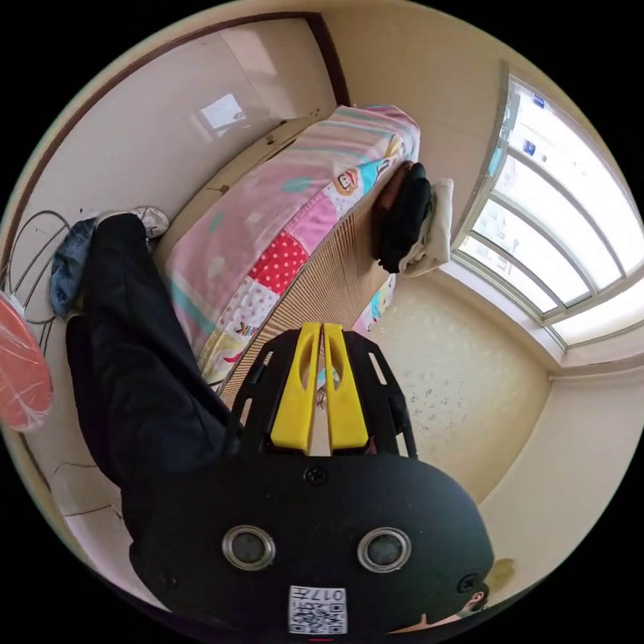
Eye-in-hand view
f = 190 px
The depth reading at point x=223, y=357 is 26.9 cm.
